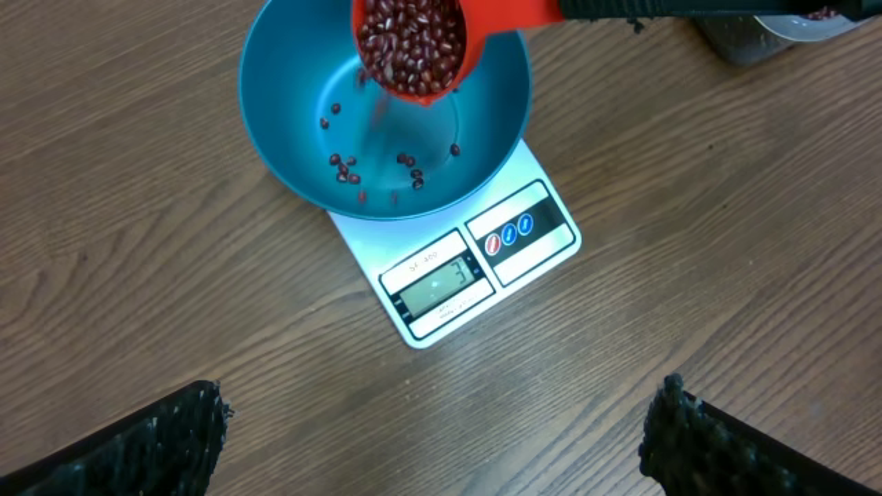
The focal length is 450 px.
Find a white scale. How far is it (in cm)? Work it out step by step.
Location: (448, 261)
Opposite edges: (372, 284), (549, 181)
Size in the image = √((549 − 372)² + (284 − 181)²) = 205 px
Real size ≈ 15.1 cm
Depth = focal length × real size / size in the image = 450 × 15.1 / 205 = 33.1 cm
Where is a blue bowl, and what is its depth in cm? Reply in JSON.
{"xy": [301, 62], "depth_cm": 29.6}
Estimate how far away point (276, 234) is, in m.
0.339
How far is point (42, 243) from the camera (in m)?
0.329
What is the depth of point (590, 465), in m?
0.327
